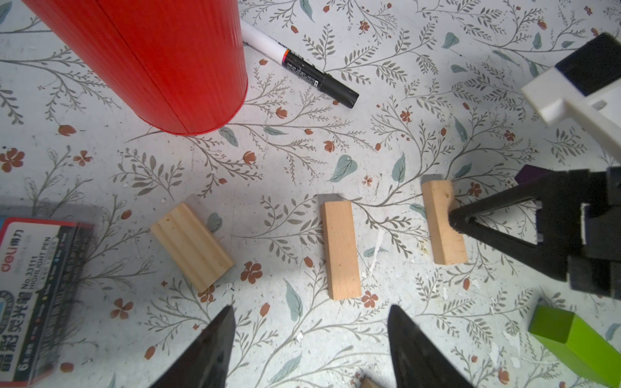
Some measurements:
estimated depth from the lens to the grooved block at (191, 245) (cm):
16.3
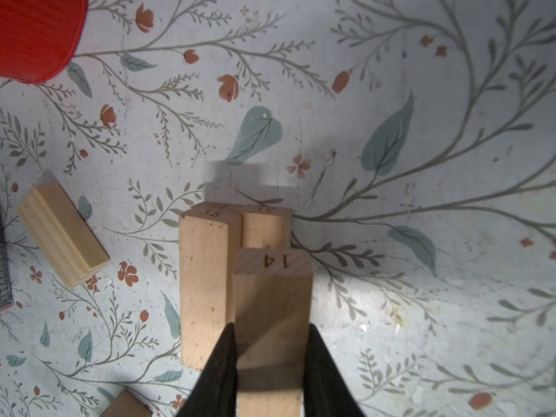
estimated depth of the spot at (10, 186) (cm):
16.6
